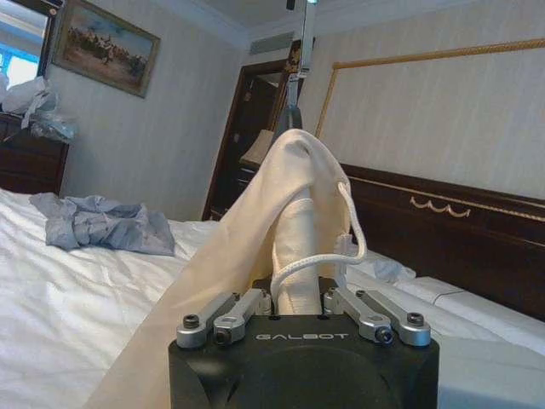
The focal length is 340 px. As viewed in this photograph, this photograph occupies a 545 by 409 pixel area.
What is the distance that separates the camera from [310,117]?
286.7 cm

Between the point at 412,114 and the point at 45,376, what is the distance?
2.235 m

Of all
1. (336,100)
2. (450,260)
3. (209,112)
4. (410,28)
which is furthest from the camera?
(209,112)

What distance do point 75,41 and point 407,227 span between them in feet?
10.234

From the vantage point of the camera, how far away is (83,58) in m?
2.968

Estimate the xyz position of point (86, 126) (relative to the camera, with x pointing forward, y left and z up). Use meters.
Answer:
(3.111, 1.755, 0.774)

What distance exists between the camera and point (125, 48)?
123.73 inches

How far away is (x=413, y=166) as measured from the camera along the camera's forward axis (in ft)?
6.855

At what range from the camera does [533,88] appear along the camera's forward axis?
5.484 feet

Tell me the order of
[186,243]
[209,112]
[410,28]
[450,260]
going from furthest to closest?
1. [209,112]
2. [410,28]
3. [450,260]
4. [186,243]

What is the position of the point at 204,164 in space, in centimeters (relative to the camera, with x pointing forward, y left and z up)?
(390.4, 80.8, 51.7)

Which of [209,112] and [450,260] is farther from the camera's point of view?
[209,112]

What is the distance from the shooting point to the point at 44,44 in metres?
2.750

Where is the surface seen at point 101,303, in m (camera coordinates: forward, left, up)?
(0.684, 0.354, -0.194)

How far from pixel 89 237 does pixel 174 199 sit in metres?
2.857

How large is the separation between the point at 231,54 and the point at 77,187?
2152 mm

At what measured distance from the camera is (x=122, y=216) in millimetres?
1234

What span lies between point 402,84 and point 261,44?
1.959 meters

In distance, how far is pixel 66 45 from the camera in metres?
2.876

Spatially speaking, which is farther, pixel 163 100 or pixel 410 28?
pixel 163 100

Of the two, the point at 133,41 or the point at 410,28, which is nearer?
the point at 410,28

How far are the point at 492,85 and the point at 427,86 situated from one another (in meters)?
0.375

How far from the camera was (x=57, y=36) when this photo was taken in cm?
282.0
